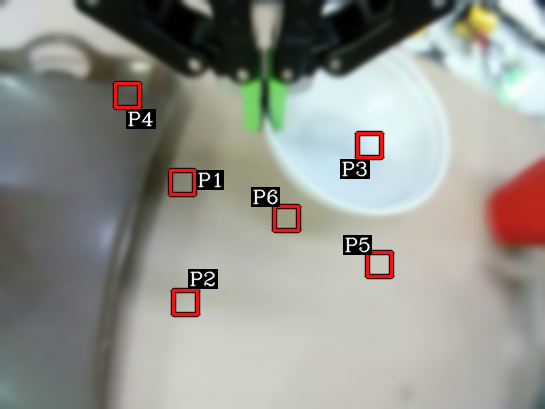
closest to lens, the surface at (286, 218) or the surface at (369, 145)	the surface at (369, 145)
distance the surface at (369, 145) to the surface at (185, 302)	16.1 centimetres
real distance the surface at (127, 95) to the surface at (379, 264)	25.2 centimetres
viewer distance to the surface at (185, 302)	20.1 centimetres
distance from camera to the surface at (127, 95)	23.7 centimetres
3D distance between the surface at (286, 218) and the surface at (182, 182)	8.3 centimetres
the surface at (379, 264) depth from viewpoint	23.0 centimetres
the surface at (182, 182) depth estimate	22.4 centimetres
